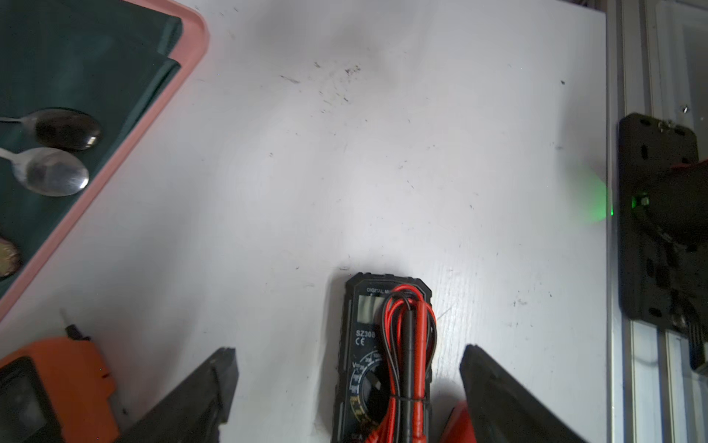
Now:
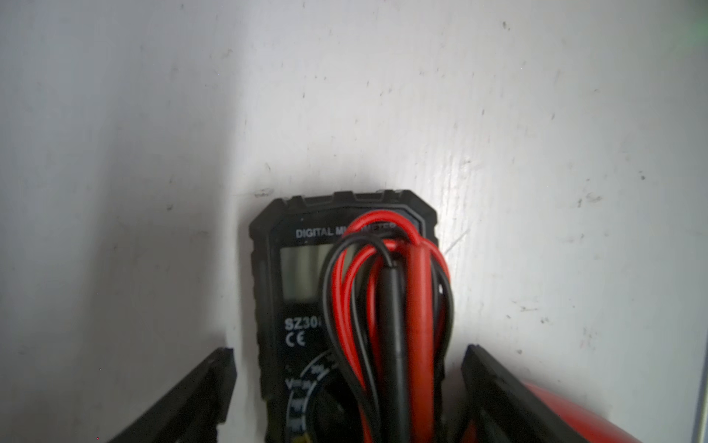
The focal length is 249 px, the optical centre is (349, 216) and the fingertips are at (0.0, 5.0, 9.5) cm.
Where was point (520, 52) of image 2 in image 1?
[479, 220]
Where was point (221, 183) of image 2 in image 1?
[326, 260]
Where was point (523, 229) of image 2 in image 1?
[481, 313]
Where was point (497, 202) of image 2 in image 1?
[467, 295]
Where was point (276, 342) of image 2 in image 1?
[351, 341]
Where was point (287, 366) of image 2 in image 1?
[354, 355]
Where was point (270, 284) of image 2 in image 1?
[353, 311]
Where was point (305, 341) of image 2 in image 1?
[364, 344]
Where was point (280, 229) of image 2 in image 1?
[360, 286]
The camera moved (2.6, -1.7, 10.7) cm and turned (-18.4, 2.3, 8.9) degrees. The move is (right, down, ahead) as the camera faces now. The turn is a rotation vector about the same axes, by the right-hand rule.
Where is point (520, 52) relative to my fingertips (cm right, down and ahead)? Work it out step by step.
In image 1: (479, 220)
Lens distortion: small, but non-square pixels can throw off triangulation
Depth ≈ 11.5 cm
Right of the camera ≈ 8.0 cm
Down from the camera ≈ -7.1 cm
From the fingertips = (right, down, depth) - fingertips = (8.0, -7.1, 11.5) - (0.0, 5.0, 9.5) = (8.0, -12.1, 2.0) cm
If I closed now, would that point be between the fingertips? no
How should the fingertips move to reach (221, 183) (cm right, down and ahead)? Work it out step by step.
In image 1: (326, 260)
Lens distortion: small
Without the rotation = (326, 260) rotated by (18.4, -2.3, -8.9) degrees = (317, 183)
Disparity in x = 317 - 221 = 96 px
Pixels from centre = 317 - 349 = -32 px
Depth = (focal length · move right - pixels from centre · move ahead) / disparity = (249 · 2.6 - (-32) · 10.7) / 96 = (647.4 - (-342.4)) / 96 = 989.8 / 96 = 10.3 cm
Right of the camera = (x - centre x) · depth / focal length = (221 - 349) · 10.3 / 249 = -5.3 cm
Down from the camera = (y - centre y) · depth / focal length = (183 - 216) · 10.3 / 249 = -1.4 cm
From the fingertips = (right, down, depth) - fingertips = (-5.3, -1.4, 10.3) - (0.0, 5.0, 9.5) = (-5.3, -6.4, 0.8) cm
If I closed now, would that point be between the fingertips? no
